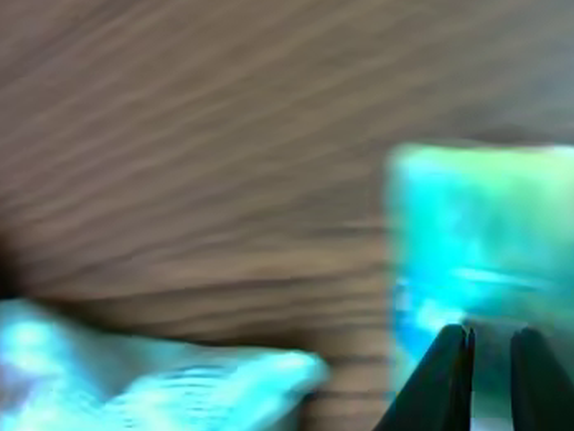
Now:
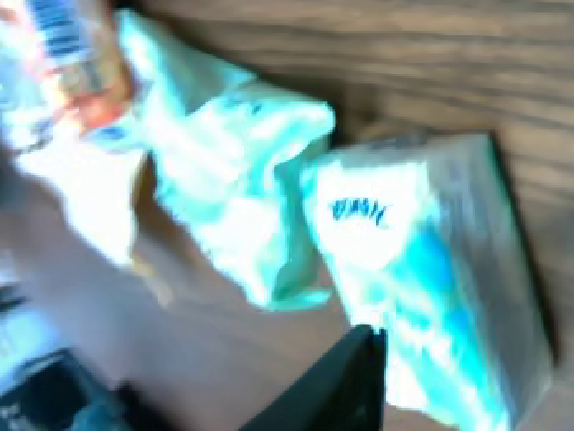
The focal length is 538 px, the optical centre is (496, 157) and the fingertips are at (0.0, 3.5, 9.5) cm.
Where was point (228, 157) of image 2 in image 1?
out of view
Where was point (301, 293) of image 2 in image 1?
out of view
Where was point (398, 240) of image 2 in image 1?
out of view
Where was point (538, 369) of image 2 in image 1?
out of view
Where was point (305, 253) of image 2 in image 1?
out of view
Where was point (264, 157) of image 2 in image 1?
[220, 429]
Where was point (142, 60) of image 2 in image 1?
[31, 355]
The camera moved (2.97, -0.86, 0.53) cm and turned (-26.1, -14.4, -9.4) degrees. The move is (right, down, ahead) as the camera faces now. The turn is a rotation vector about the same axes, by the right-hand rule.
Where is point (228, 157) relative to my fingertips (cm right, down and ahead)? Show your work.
Same point in image 1: out of view, so can't triangulate
Depth by eye ≈ 15.5 cm
Right of the camera = (x - centre x) × depth / focal length = (228 - 496) × 15.5 / 538 = -7.7 cm
Down from the camera = (y - centre y) × depth / focal length = (157 - 157) × 15.5 / 538 = 0.0 cm
From the fingertips = (right, down, depth) - fingertips = (-7.7, 0.0, 15.5) - (0.0, 3.5, 9.5) = (-7.7, -3.5, 6.0) cm
Between the fingers? no
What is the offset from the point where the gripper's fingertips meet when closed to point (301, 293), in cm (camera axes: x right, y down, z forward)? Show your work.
Same point in image 1: out of view, so can't triangulate
Depth by eye ≈ 16.9 cm
Right of the camera = (x - centre x) × depth / focal length = (301 - 496) × 16.9 / 538 = -6.1 cm
Down from the camera = (y - centre y) × depth / focal length = (293 - 157) × 16.9 / 538 = 4.3 cm
From the fingertips = (right, down, depth) - fingertips = (-6.1, 4.3, 16.9) - (0.0, 3.5, 9.5) = (-6.1, 0.8, 7.4) cm
Between the fingers? no
